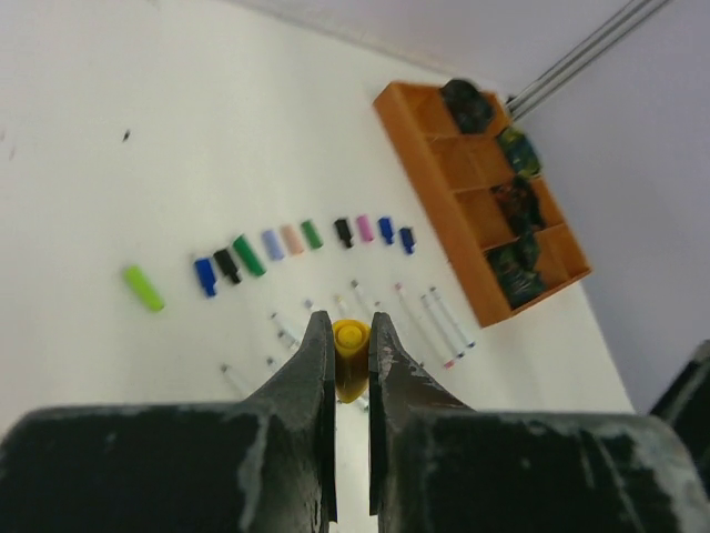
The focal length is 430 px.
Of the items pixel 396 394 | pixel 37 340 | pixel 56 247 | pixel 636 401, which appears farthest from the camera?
pixel 636 401

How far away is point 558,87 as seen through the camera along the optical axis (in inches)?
32.83

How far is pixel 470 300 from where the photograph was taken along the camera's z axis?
1.823 feet

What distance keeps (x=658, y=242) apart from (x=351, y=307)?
575mm

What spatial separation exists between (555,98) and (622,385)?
1.816ft

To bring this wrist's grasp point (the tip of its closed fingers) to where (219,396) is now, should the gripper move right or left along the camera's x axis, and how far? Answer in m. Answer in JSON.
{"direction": "left", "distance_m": 0.111}

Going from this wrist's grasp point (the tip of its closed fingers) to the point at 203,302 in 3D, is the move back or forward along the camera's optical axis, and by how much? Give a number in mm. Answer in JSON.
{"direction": "forward", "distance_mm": 217}

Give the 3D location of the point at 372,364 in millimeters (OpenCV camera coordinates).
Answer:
(2, 23, 100)

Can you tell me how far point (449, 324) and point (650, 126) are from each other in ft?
1.717

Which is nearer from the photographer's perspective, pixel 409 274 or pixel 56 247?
pixel 56 247

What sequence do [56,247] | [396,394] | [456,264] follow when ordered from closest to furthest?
[396,394] → [56,247] → [456,264]

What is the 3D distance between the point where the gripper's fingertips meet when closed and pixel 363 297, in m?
0.313

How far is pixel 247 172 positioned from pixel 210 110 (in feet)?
0.256

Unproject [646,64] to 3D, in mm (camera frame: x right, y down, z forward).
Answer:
(478, -337, 718)

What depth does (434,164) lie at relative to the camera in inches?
21.72

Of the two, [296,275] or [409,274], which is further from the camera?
[409,274]

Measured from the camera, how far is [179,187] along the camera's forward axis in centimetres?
39.6

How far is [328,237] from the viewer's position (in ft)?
1.549

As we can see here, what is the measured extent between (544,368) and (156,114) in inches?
22.16

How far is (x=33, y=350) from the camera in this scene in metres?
0.289

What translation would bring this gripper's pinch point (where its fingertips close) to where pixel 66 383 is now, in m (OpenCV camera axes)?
(-0.199, 0.061, 0.142)

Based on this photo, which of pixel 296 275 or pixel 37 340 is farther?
pixel 296 275

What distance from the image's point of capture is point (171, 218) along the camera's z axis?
0.380 metres

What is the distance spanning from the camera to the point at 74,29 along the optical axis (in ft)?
1.305

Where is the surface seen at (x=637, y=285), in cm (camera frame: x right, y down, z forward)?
(47.5, 3.5, 73.9)

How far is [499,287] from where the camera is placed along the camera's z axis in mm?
527

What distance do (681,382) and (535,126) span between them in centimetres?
78.1
